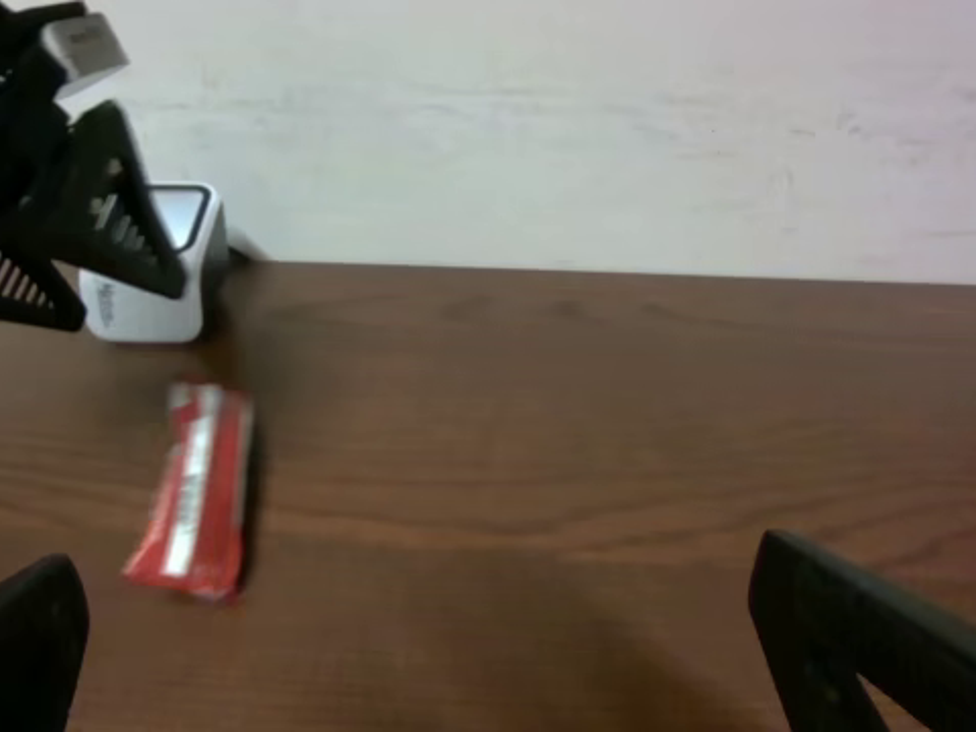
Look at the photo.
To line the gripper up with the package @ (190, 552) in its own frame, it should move 9.3 cm to the left and 12.2 cm down.
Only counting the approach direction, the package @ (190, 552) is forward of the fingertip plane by 15.4 cm.
